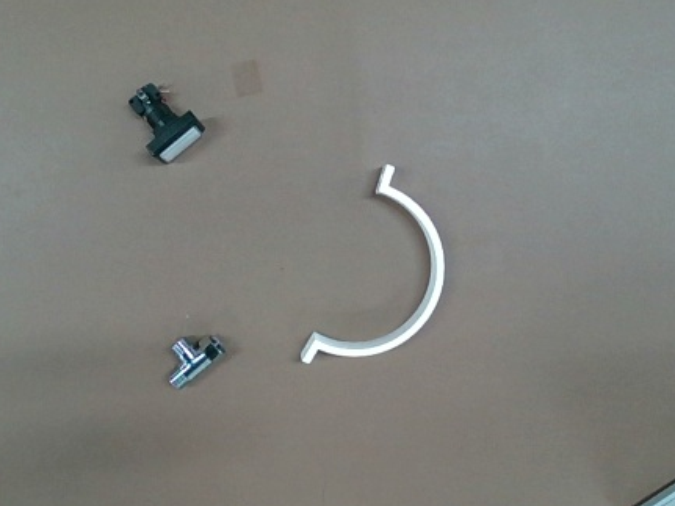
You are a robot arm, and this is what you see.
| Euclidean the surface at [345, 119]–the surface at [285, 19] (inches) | 4.0 |
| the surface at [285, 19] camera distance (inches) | 21.8 |
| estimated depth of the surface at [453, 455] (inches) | 23.2 |
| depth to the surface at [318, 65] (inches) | 22.0 |
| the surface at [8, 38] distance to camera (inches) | 21.0 |
